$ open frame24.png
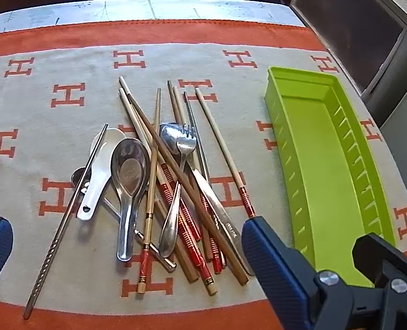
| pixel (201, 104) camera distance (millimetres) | 365 |
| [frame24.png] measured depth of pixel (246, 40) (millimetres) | 464 |
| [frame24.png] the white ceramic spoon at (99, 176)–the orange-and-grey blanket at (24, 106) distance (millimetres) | 160 |
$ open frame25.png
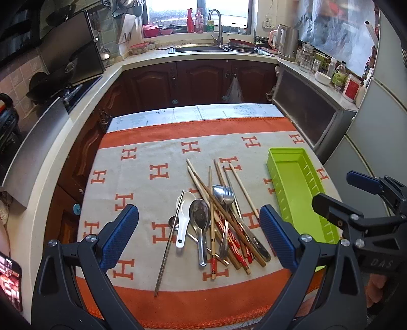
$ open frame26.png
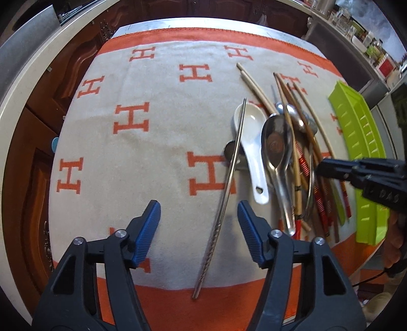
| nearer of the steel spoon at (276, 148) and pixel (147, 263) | pixel (147, 263) |
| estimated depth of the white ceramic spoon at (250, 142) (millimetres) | 157 |
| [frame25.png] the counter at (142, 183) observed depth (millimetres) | 345 |
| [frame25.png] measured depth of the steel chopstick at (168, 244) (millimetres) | 254 |
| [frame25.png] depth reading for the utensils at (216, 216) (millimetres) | 286 |
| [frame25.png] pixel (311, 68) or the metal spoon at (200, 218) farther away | pixel (311, 68) |
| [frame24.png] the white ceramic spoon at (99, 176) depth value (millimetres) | 273 |
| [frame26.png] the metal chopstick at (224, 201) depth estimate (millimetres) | 145 |
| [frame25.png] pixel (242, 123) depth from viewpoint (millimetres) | 488 |
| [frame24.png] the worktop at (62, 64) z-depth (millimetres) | 366 |
